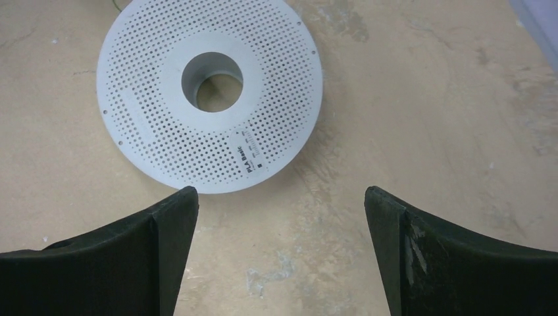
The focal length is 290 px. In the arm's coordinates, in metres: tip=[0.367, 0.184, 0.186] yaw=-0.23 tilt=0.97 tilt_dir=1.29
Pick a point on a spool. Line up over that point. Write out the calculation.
Spool: pixel (179, 42)
Going straight down, the gripper lands at: (270, 187)
Offset right in the picture ~ -0.084 m
Offset up in the picture ~ 0.129 m
Picture right, in the arm's axes = (cos(yaw), sin(yaw)) = (cos(-0.23), sin(-0.23)) = (0.974, -0.228)
Picture up, in the arm's axes = (-sin(yaw), cos(yaw)) = (0.228, 0.974)
Move = offset right * picture right + offset up * picture up = -0.084 * (0.974, -0.228) + 0.129 * (0.228, 0.974) = (-0.052, 0.145) m
Target = tip + move = (0.367, 0.184) + (-0.052, 0.145) = (0.315, 0.329) m
Distance to move = sqrt((-0.052)**2 + 0.145**2) = 0.154 m
Lined up already (within 0.02 m)? 0.154 >= 0.02, so no
